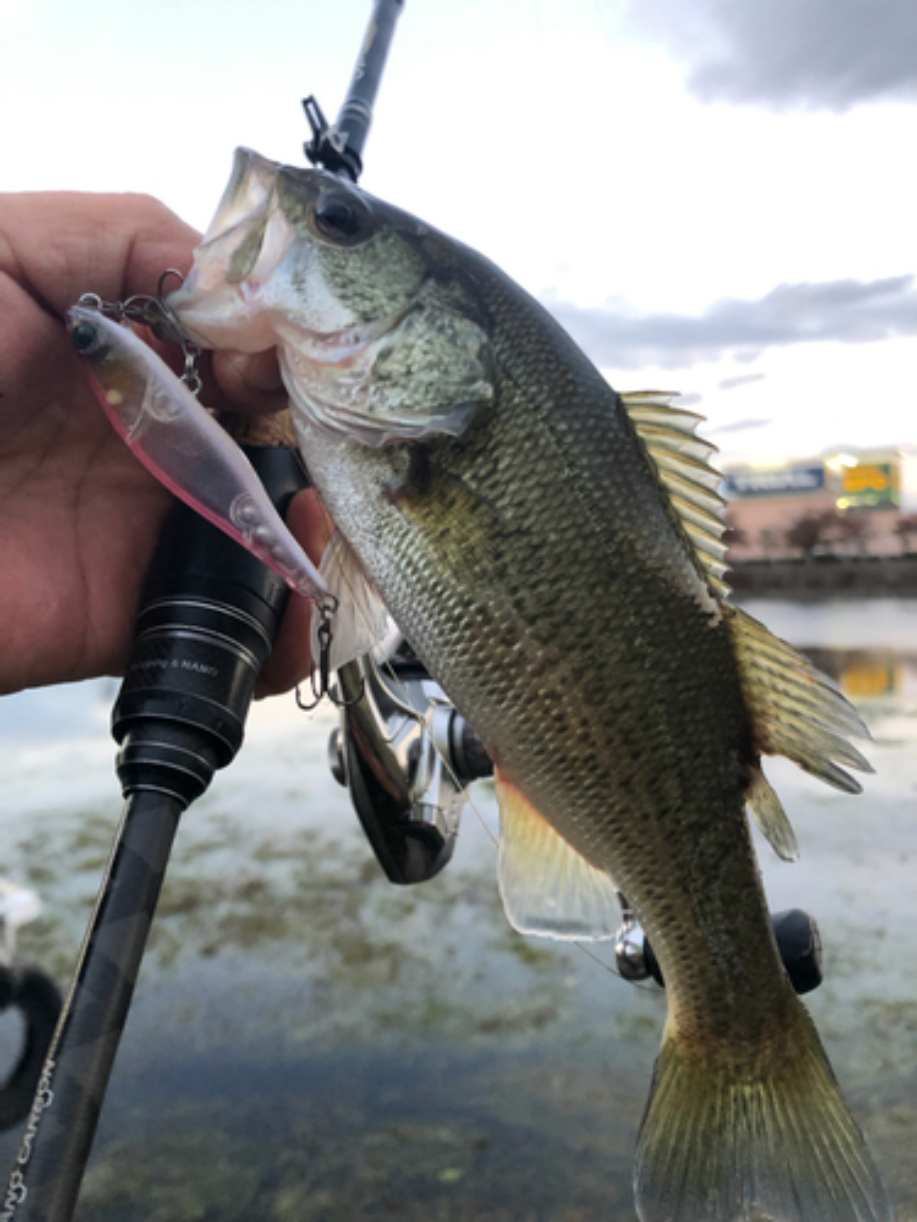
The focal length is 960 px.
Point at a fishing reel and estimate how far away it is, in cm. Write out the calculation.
Location: (431, 797)
Opposite edges: (338, 705), (813, 988)
Apparent span = sqrt((813 - 338)**2 + (988 - 705)**2) = 553 px
Real span ~ 10.5 cm
Distance = focal length * real span / apparent span = 960 * 10.5 / 553 = 18.2 cm
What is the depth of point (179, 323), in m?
0.119
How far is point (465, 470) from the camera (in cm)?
12.1
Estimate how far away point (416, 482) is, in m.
0.121
